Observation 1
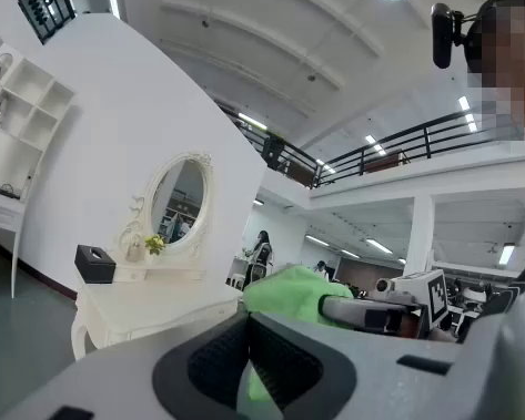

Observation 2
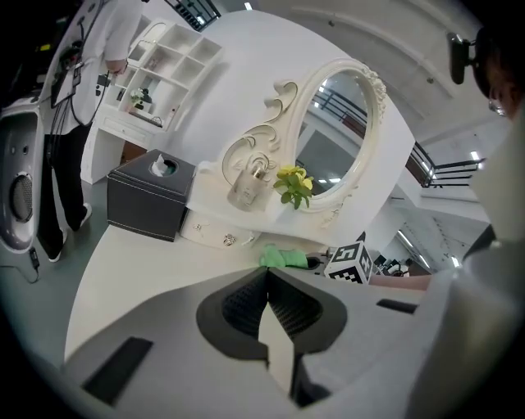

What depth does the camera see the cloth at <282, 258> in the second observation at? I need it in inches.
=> 11.9 in
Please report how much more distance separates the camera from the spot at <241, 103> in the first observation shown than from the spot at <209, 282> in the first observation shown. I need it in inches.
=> 159.7 in
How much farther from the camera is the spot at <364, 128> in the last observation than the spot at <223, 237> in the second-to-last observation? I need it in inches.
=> 33.6 in
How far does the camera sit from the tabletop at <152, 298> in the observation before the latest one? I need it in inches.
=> 22.4 in
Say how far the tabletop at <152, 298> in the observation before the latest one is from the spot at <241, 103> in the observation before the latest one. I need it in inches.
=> 241.7 in
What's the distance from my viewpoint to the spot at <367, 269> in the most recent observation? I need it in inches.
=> 7.0 in
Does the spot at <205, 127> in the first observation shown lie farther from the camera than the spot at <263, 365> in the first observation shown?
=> yes
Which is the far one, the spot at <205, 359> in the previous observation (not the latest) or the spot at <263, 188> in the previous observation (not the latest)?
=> the spot at <263, 188> in the previous observation (not the latest)
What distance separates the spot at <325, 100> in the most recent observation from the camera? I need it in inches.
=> 96.4 in
